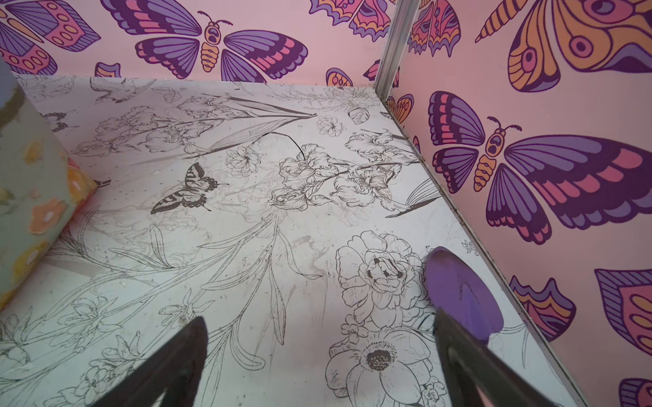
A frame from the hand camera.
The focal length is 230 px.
1. Estimate the camera's range to the purple trowel at <462, 292>.
a. 0.075 m
b. 0.232 m
c. 0.043 m
d. 0.132 m
b
2. Does point <83, 121> appear closer to the camera than point <590, 173> in this picture?
a. No
b. Yes
a
3. Depth estimate for point <524, 200>, please.
a. 0.144 m
b. 0.296 m
b
4. How far away does point <349, 33> sit from the point where this was shot?
a. 0.304 m
b. 0.180 m
c. 0.513 m
c
5. The purple trowel at <462, 292> to point <362, 136>, how far?
a. 0.286 m
b. 0.032 m
c. 0.137 m
d. 0.066 m
a
6. For this image, determine the depth of point <203, 111>.
a. 0.417 m
b. 0.813 m
a
7. Distance between point <349, 33> and point <590, 173> please
a. 1.484 m
b. 0.474 m
c. 1.014 m
d. 0.693 m
b
8. What's the z-distance of point <413, 371> from the camera?
a. 0.206 m
b. 0.440 m
a
